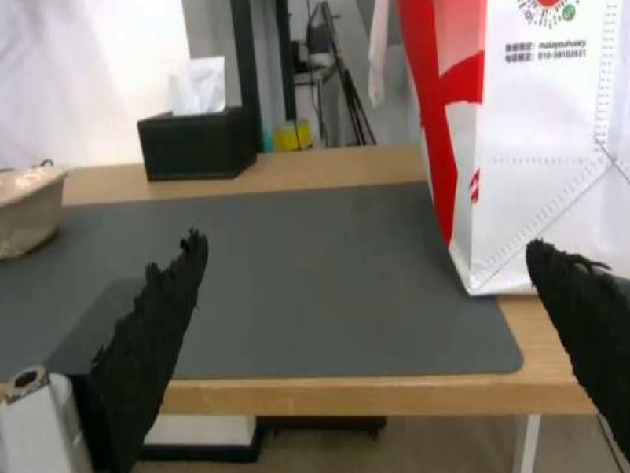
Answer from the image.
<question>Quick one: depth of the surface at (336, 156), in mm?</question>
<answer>830</answer>
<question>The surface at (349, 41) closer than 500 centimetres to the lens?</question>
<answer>Yes</answer>
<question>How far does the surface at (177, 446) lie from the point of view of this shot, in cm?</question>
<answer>129.1</answer>
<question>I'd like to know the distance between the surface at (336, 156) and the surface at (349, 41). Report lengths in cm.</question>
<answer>227.0</answer>
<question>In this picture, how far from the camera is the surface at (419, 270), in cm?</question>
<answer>41.4</answer>
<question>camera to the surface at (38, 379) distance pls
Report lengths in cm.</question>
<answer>7.0</answer>
